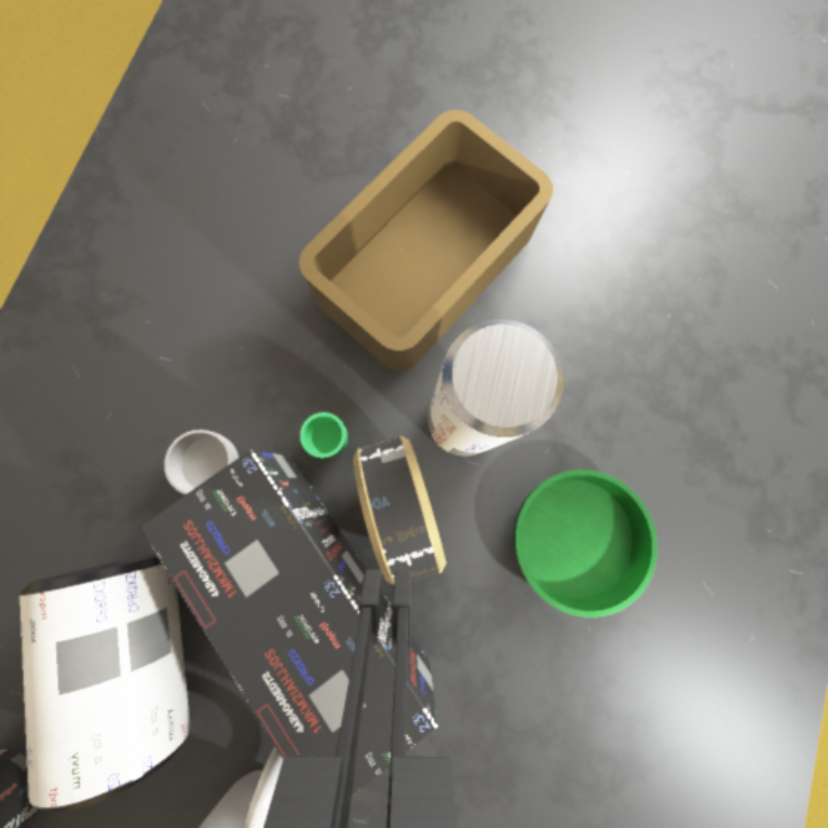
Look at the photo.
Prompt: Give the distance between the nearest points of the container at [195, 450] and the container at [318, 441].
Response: approx. 2 inches

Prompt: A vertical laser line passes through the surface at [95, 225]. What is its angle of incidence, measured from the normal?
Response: approx. 0°

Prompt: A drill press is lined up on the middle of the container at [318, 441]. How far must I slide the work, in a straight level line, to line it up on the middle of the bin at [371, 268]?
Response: approx. 6 inches

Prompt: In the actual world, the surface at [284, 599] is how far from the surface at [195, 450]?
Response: approx. 6 inches

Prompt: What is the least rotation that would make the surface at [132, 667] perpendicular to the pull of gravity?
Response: approx. 50°

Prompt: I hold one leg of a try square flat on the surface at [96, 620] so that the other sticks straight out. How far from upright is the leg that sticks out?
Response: approx. 29°

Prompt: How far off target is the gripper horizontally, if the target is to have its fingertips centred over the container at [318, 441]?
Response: approx. 4 inches

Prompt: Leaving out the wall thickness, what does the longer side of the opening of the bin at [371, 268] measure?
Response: approx. 6 inches

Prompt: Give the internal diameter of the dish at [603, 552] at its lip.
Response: approx. 3 inches

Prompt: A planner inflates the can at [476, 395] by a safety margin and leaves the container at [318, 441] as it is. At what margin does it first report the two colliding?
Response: approx. 2 inches

